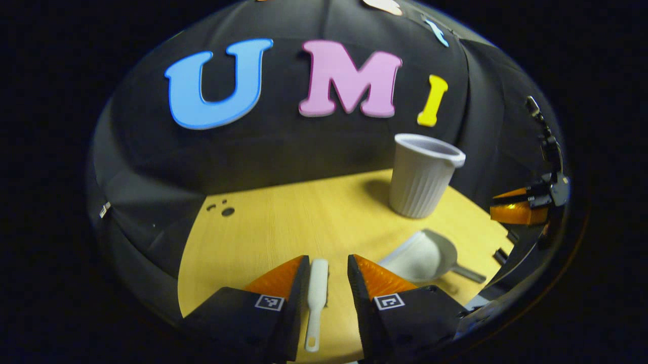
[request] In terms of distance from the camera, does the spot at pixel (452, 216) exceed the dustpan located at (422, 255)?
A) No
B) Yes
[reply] B
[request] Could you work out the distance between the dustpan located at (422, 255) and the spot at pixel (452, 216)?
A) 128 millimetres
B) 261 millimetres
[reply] B
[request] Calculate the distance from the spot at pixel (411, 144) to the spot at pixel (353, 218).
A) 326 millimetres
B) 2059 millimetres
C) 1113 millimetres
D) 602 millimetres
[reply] A
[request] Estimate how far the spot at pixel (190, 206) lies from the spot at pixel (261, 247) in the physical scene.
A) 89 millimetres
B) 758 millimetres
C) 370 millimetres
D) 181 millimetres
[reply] C
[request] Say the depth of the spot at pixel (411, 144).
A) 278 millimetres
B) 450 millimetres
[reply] B
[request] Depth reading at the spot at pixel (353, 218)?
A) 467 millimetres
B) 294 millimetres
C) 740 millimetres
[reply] A
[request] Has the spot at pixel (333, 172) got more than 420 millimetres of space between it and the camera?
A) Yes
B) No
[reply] A
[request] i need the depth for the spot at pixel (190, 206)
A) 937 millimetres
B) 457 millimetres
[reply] B
